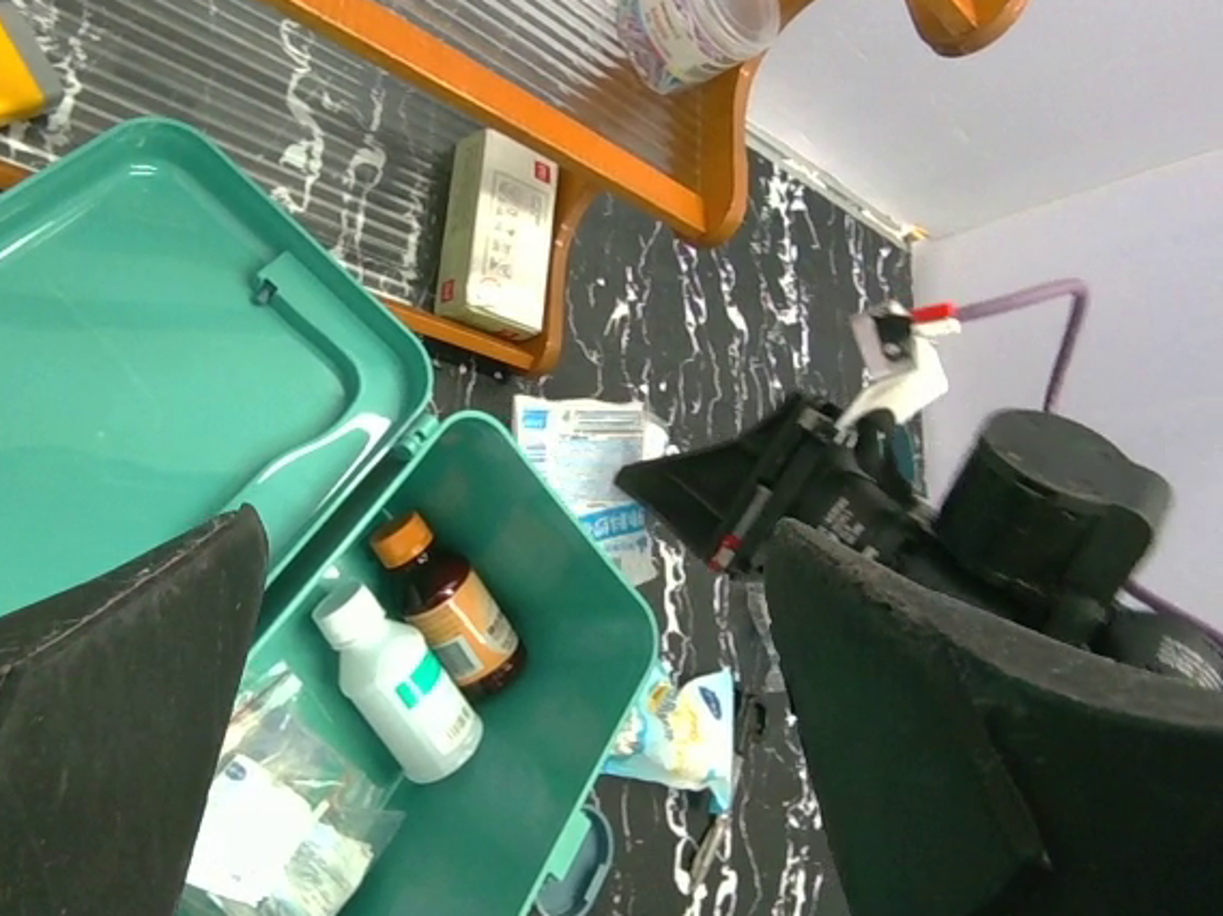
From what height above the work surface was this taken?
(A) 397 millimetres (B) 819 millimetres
A
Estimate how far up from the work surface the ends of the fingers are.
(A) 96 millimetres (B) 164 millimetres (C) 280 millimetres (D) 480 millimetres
C
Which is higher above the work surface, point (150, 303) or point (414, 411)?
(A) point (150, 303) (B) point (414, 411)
B
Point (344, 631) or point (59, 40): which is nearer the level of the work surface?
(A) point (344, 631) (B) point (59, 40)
B
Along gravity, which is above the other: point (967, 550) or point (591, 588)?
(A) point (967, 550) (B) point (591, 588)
A
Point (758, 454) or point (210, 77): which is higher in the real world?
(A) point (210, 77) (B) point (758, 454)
B
